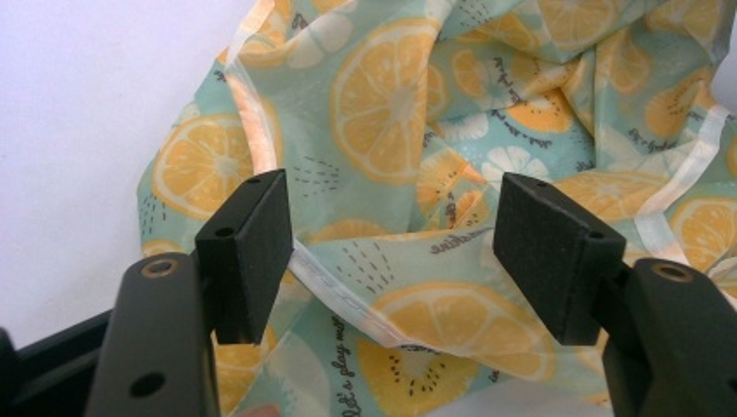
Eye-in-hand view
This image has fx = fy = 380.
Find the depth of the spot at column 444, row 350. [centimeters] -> It's 11 cm away.
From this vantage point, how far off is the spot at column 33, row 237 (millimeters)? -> I'd estimate 139 mm.
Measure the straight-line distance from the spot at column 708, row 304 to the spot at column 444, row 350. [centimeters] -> Somewhere around 6 cm.
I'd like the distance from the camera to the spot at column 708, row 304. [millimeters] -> Its depth is about 62 mm.
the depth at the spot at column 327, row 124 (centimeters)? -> Estimated at 12 cm.
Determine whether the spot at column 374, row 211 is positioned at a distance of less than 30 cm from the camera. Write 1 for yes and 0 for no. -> 1
